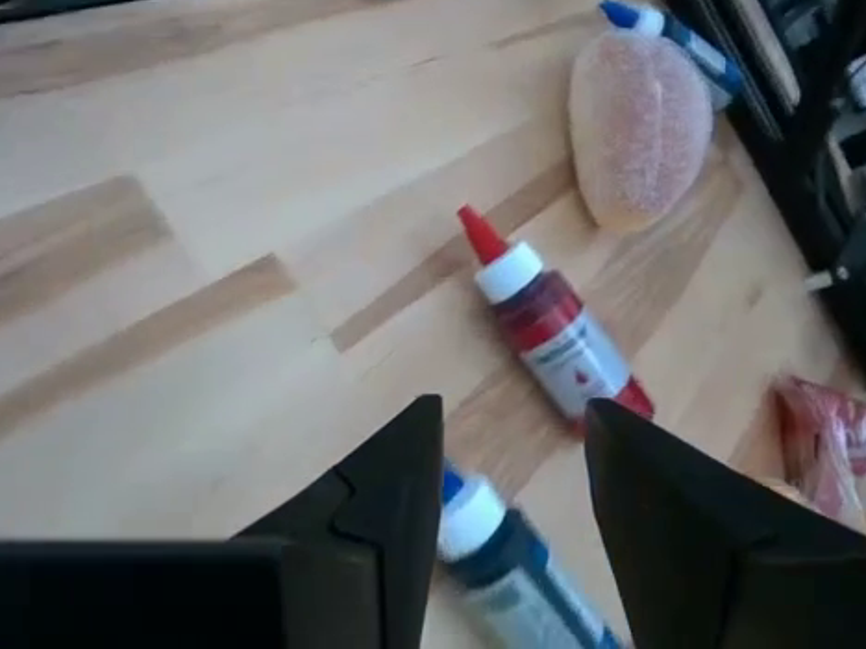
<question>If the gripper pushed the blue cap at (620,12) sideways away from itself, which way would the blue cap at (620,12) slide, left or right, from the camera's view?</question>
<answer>right</answer>
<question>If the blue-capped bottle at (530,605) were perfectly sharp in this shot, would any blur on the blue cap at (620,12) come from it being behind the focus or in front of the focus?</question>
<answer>behind the focus</answer>
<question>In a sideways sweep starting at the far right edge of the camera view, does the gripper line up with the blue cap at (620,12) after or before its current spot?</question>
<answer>before</answer>
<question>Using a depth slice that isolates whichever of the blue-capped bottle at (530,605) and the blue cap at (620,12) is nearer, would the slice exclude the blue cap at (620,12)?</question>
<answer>yes</answer>
